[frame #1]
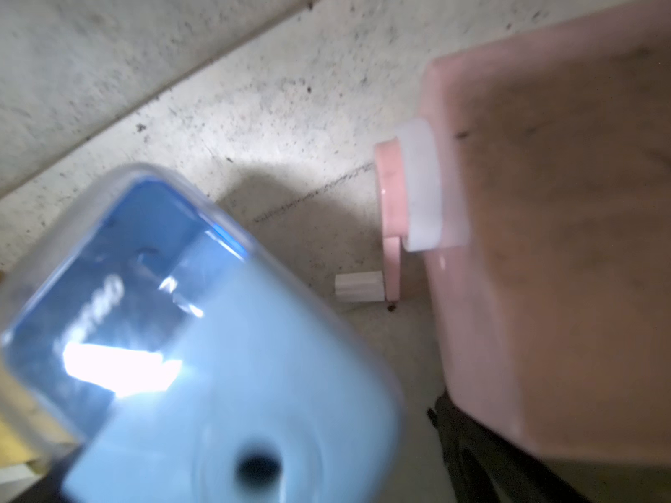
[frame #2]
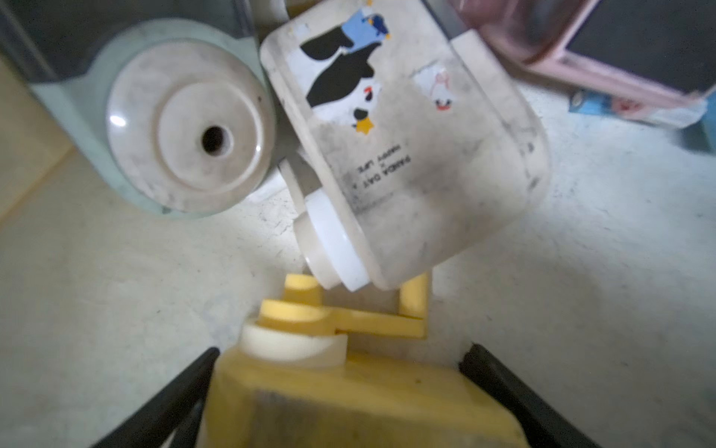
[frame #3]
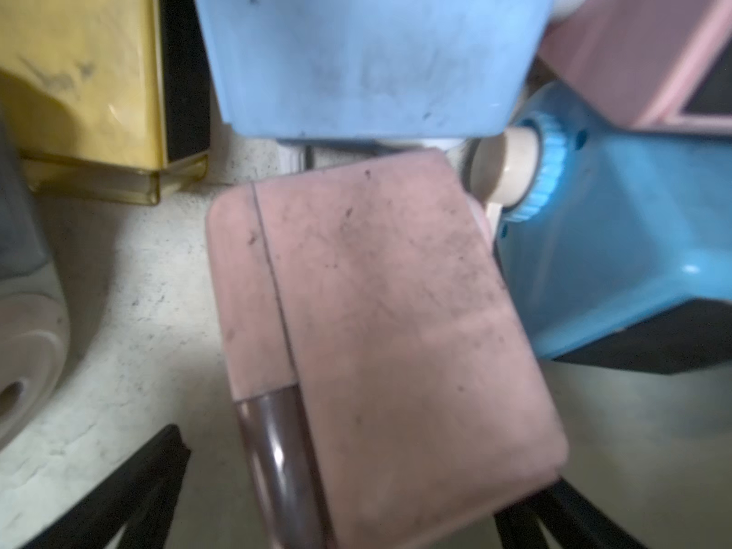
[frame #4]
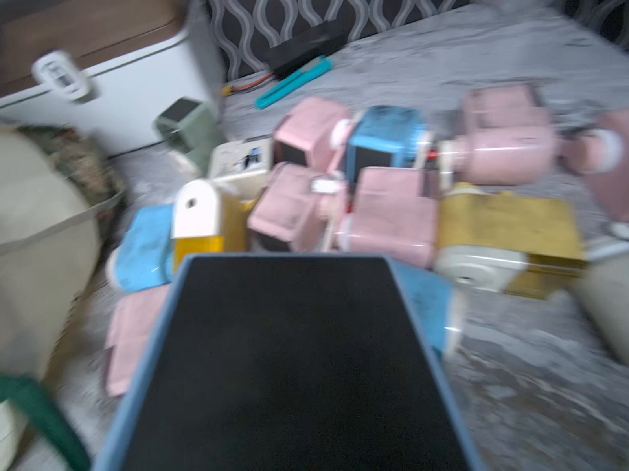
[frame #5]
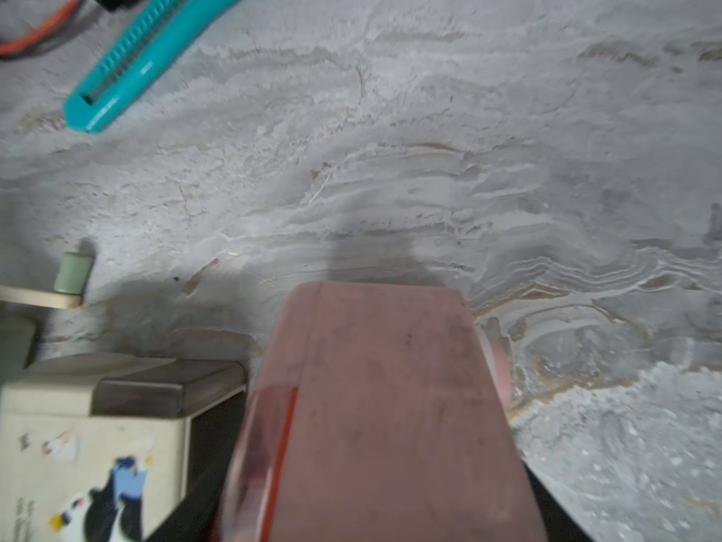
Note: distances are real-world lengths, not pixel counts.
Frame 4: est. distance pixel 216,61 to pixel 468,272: 48.1 cm
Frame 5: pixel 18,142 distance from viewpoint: 18.4 cm
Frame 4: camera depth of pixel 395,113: 28.0 cm
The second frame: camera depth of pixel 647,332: 9.1 cm
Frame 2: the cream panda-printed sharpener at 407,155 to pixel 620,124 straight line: 10.5 cm
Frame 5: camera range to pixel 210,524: 7.3 cm
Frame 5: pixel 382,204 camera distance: 15.6 cm
